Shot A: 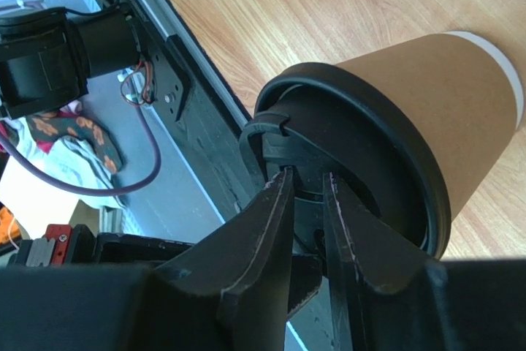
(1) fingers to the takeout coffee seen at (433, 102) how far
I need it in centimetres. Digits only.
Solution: 5.4
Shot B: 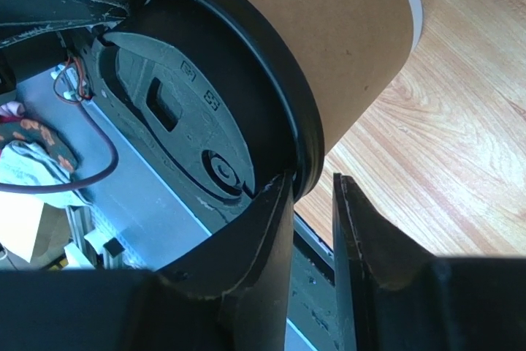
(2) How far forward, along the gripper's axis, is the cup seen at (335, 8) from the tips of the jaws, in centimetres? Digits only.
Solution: 4.5
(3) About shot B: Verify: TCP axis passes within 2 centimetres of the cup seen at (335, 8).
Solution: no
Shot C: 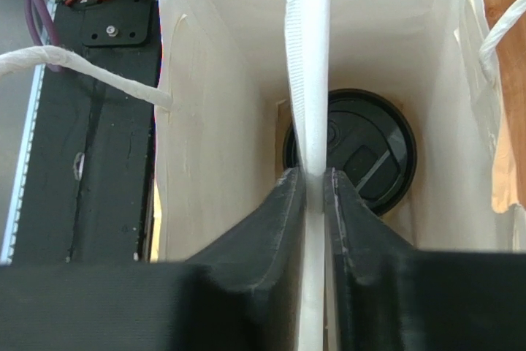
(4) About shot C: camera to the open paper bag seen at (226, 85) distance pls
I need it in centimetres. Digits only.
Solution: 26.2
